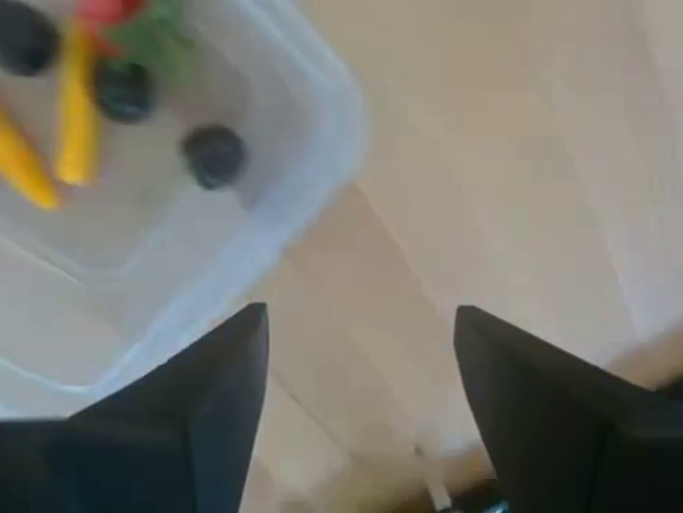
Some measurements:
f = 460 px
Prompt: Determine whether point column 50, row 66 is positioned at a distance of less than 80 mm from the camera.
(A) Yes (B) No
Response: (B)

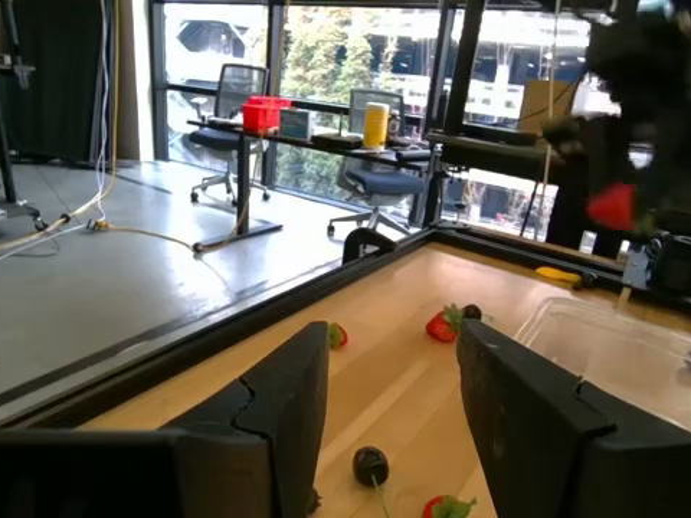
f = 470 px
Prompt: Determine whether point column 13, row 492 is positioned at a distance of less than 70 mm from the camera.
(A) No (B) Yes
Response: (B)

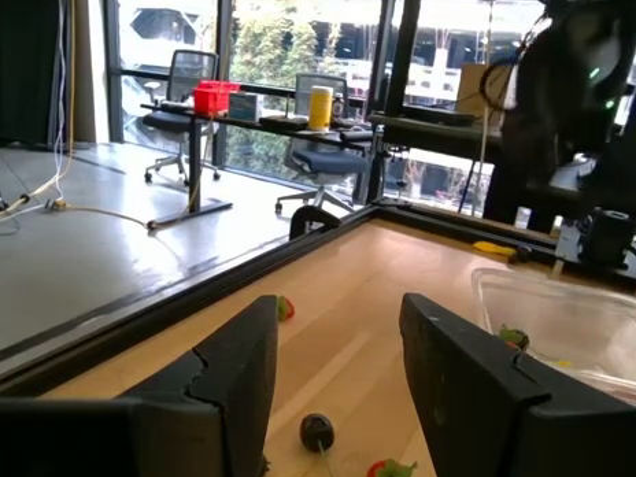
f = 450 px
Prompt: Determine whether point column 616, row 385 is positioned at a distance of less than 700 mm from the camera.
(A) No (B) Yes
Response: (B)

